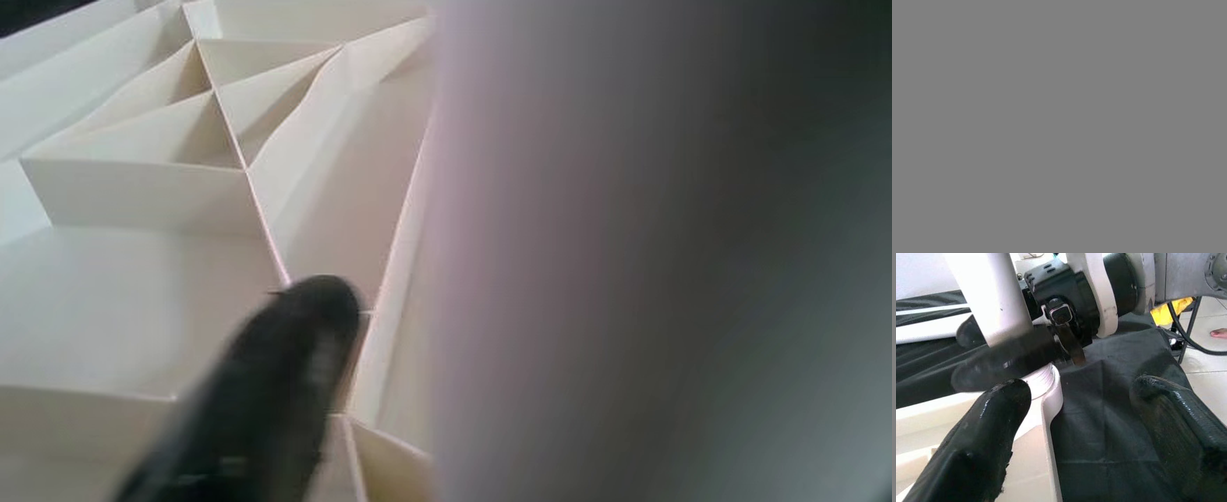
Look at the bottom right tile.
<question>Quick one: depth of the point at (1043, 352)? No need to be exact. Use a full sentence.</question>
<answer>The distance between the lens and the point at (1043, 352) is 12 centimeters.</answer>
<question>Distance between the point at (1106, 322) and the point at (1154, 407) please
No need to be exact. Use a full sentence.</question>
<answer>Measured point to point, the point at (1106, 322) and the point at (1154, 407) are 7 centimeters apart.</answer>
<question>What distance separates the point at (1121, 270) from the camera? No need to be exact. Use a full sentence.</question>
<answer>Looking through the camera, the point at (1121, 270) is about 12 centimeters away.</answer>
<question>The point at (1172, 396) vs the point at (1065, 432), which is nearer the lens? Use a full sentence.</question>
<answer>Of the point at (1172, 396) and the point at (1065, 432), nearest the camera position is the point at (1172, 396).</answer>
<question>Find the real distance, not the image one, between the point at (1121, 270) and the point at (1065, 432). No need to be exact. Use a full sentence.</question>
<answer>The point at (1121, 270) and the point at (1065, 432) are 17 centimeters apart.</answer>
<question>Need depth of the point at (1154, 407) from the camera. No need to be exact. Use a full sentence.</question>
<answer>The range from the camera to the point at (1154, 407) is 8 centimeters.</answer>
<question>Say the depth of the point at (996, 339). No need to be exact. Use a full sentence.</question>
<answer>Relative to the camera, the point at (996, 339) sits at a depth of 13 centimeters.</answer>
